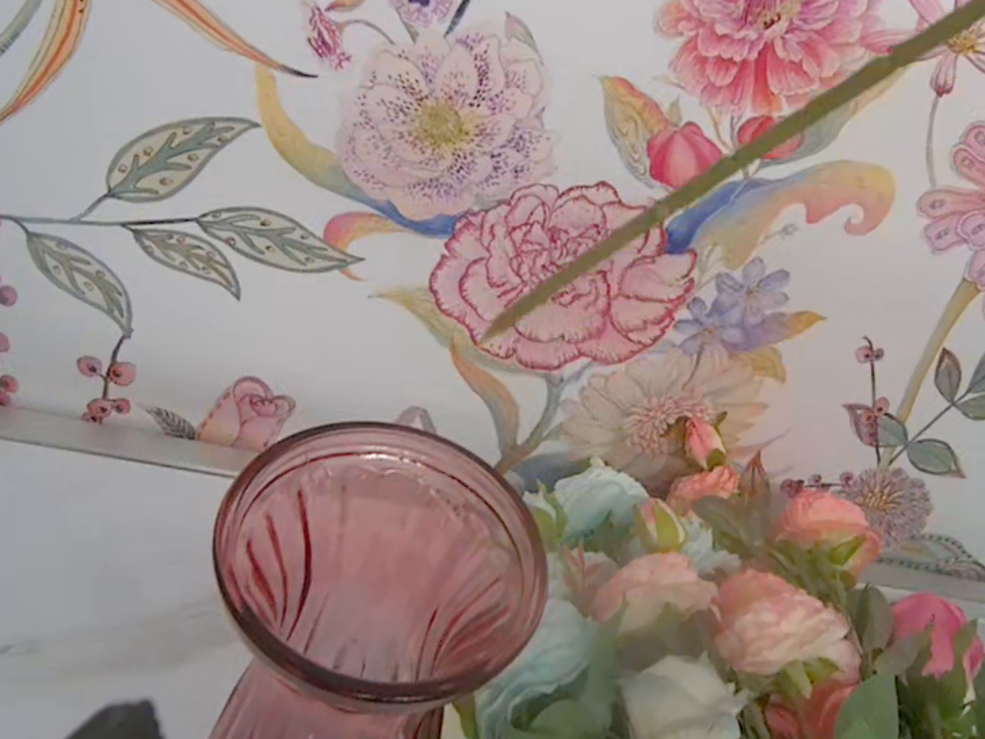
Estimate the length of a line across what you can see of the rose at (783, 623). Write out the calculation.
Real size ≈ 6.4 cm
Edges: (720, 623), (847, 623)
Apparent size = 847 - 720 = 127 px
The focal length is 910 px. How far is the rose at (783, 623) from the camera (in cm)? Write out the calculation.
Distance = focal length * real size / apparent size = 910 * 6.4 / 127 = 45.9 cm
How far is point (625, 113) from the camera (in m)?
0.51
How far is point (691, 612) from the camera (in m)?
0.47
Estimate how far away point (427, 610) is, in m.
0.30
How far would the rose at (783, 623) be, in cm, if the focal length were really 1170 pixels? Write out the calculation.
Distance = focal length * real size / apparent size = 1170 * 6.4 / 127 = 59.0 cm
